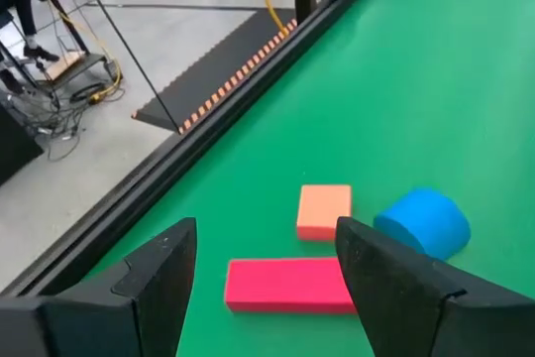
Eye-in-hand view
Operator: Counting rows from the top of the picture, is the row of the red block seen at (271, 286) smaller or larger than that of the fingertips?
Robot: The row number is larger for the red block seen at (271, 286).
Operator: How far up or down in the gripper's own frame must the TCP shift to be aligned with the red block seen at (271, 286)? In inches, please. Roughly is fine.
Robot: The gripper should go 2 in down.
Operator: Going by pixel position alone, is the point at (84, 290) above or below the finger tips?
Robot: In the picture, the point at (84, 290) is below the finger tips.
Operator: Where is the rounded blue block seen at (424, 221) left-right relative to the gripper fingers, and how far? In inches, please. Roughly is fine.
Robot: It's 3 in to the right.
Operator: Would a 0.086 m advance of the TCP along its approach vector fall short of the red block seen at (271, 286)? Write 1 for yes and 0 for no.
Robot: 0
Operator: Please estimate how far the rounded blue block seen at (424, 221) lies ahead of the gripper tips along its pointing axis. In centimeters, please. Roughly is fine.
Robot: Still 5 cm.
